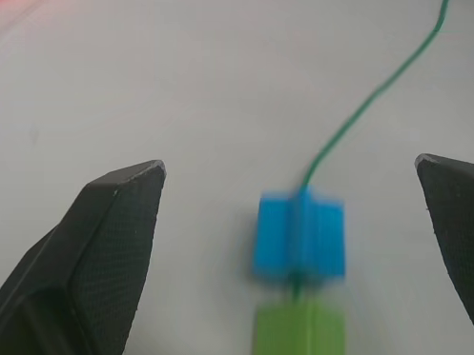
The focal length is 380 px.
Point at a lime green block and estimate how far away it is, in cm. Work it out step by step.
Position in the image: (298, 335)
Edges: (254, 333), (343, 333)
Apparent size = 343 - 254 = 89 px
Real size ~ 3.0 cm
Distance = focal length * real size / apparent size = 380 * 3.0 / 89 = 12.8 cm
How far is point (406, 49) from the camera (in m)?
0.22
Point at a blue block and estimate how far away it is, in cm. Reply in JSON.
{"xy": [300, 237], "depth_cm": 13.3}
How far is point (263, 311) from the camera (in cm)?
13.0
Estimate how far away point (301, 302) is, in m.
0.12
